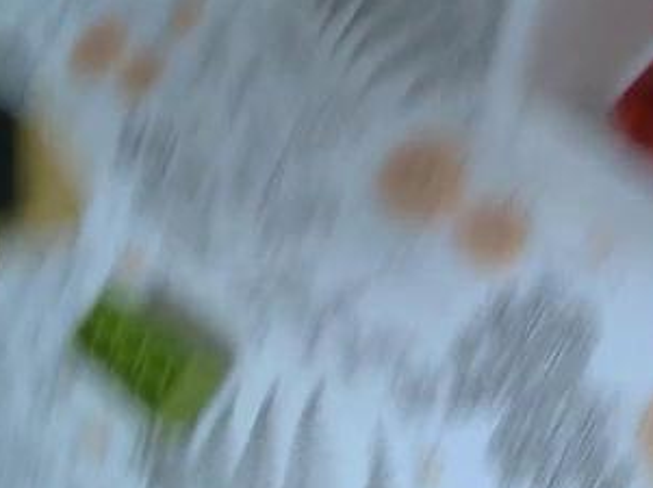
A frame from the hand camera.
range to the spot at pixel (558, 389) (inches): 11
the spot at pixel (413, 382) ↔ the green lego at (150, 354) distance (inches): 4
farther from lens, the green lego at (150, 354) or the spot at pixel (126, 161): spot at pixel (126, 161)
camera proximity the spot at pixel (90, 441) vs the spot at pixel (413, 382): spot at pixel (413, 382)
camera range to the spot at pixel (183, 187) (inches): 16
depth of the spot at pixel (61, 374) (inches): 15
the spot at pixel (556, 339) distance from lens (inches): 11
